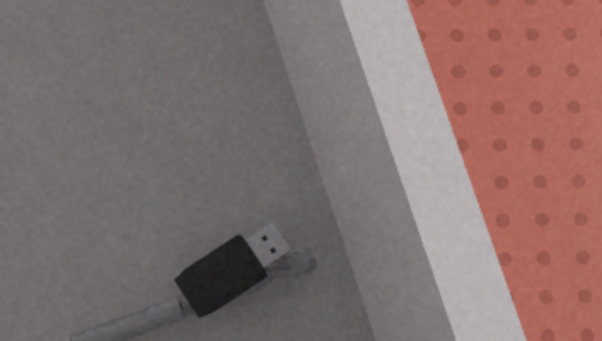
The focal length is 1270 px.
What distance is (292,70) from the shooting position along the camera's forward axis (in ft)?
1.50

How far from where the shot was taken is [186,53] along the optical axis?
1.611 ft

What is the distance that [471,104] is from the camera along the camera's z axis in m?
0.49

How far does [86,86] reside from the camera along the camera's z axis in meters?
0.49

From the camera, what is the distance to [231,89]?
487 millimetres

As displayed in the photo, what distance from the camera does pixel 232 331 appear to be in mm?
465

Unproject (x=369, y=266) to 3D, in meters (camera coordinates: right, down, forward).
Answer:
(0.021, 0.030, 0.393)

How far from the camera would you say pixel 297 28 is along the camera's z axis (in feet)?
1.26

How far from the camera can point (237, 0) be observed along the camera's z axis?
49.6cm

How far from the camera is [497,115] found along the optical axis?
48.6cm
